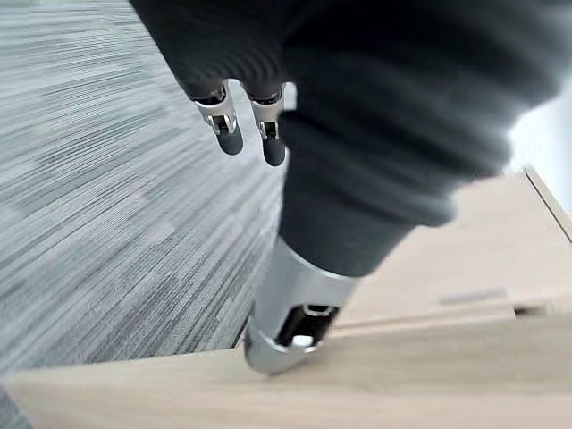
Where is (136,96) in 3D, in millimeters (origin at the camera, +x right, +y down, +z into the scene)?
(-503, -431, 910)

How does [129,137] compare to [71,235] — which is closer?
[71,235]

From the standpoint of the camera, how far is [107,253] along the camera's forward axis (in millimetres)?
685

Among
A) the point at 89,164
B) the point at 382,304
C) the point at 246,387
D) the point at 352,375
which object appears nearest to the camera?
the point at 352,375

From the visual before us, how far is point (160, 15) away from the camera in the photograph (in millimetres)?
70

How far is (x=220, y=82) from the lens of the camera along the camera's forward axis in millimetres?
128

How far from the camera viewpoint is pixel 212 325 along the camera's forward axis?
0.828 meters

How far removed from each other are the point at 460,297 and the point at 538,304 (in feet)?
0.338

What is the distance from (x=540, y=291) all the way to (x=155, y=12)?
553 millimetres

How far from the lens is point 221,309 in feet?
2.862

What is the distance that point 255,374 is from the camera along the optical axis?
3.82 inches

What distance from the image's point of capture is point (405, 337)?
76 mm

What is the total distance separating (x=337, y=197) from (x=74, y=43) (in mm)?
1126

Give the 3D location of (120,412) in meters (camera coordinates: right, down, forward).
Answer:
(-0.087, 0.093, 0.143)

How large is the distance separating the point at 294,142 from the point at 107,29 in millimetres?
1213

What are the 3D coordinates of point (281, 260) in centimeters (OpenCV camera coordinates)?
(-0.3, 0.8, 7.5)

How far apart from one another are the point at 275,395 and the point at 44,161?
83.0cm

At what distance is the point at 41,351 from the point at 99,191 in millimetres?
382

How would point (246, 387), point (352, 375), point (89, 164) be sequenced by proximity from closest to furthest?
point (352, 375) → point (246, 387) → point (89, 164)

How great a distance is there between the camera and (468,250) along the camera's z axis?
54.9cm

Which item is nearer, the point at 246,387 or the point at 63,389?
the point at 246,387

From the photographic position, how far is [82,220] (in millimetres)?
669

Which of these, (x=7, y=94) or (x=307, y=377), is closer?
(x=307, y=377)
